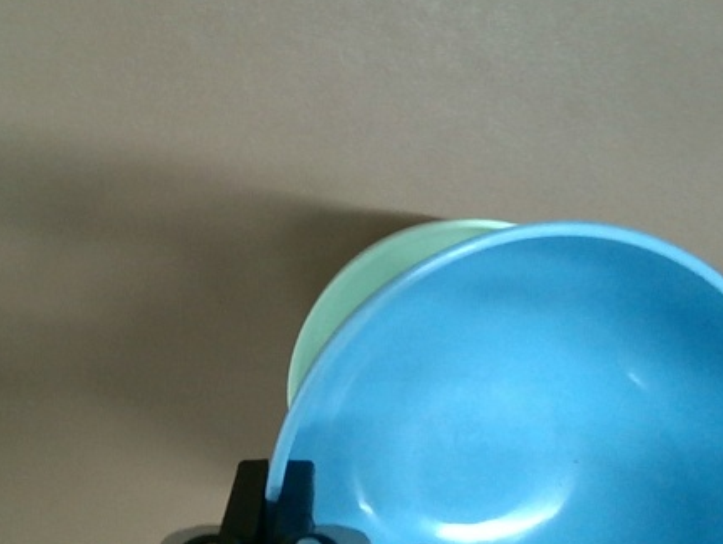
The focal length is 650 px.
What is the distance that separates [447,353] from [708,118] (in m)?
0.20

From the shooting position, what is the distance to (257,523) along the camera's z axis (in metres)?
0.13

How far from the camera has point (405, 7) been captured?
264 millimetres

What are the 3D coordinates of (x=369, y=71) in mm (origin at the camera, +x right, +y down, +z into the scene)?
(3, -84, 269)

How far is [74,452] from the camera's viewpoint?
30.0 centimetres

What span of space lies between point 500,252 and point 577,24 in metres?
0.16

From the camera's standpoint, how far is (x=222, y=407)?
30.2 cm

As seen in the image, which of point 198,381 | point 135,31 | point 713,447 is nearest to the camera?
point 713,447

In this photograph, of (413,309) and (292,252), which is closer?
(413,309)

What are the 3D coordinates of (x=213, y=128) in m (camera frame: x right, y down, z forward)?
(-0.062, -0.060, 0.268)

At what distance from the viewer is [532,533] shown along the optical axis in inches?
7.38

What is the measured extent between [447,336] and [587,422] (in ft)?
0.15

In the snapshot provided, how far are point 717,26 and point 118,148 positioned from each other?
0.26 metres

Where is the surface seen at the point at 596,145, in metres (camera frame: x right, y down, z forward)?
(0.102, -0.056, 0.290)

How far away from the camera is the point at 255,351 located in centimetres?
29.7

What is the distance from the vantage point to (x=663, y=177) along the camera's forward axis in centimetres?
29.8

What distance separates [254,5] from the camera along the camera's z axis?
0.842 ft

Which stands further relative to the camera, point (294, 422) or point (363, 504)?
point (363, 504)

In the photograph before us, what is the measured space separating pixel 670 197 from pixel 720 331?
0.528 feet

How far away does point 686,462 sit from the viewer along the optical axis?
17.4 centimetres

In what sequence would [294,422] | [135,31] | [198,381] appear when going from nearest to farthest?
1. [294,422]
2. [135,31]
3. [198,381]

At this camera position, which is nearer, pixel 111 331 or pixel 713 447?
pixel 713 447

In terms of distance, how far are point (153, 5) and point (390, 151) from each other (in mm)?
114
